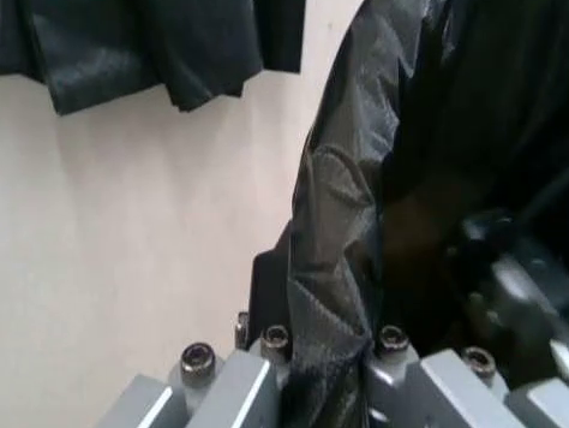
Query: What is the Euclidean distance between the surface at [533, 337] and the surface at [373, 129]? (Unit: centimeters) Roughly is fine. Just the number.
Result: 11
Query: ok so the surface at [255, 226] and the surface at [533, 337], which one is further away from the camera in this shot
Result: surface at [255, 226]
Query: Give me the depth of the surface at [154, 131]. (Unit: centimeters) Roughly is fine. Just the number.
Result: 39
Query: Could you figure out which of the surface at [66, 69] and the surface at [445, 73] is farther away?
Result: surface at [66, 69]
